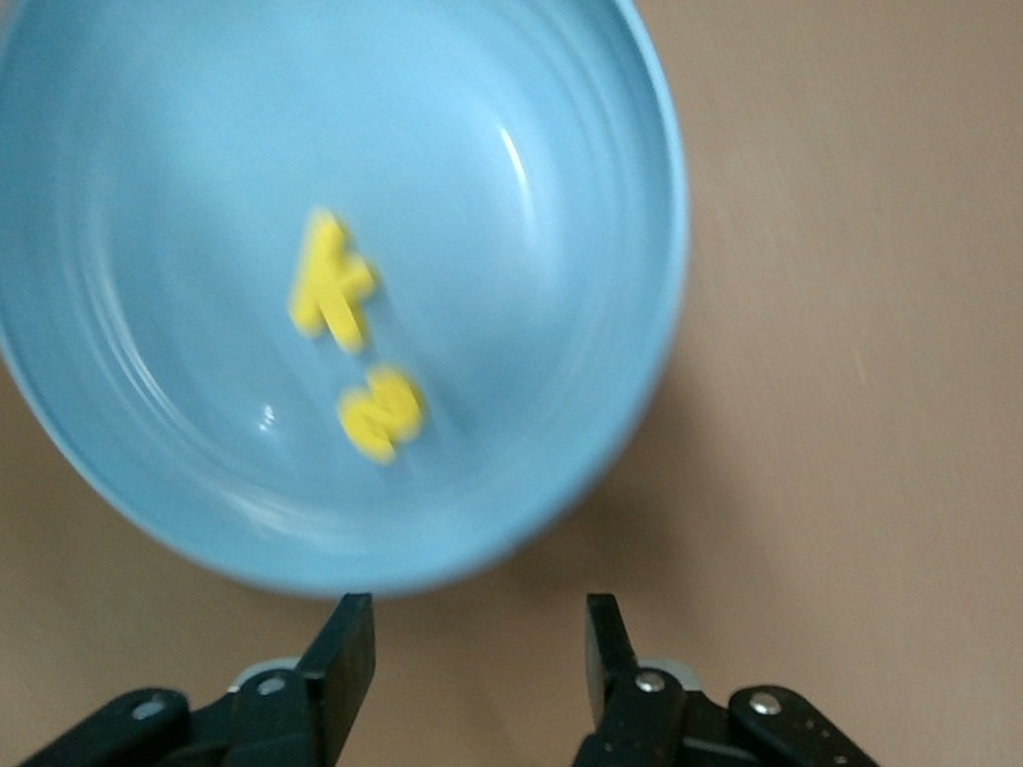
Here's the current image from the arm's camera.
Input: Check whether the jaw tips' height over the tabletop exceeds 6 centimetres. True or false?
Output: False
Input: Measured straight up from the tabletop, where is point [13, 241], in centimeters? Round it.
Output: Approximately 2 centimetres
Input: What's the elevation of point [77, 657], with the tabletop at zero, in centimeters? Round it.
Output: Approximately 0 centimetres
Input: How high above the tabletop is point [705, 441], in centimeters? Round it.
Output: Approximately 0 centimetres
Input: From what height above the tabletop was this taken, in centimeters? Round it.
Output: Approximately 18 centimetres
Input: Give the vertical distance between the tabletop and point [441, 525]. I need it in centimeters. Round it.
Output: Approximately 2 centimetres
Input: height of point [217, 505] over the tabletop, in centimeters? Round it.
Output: Approximately 2 centimetres
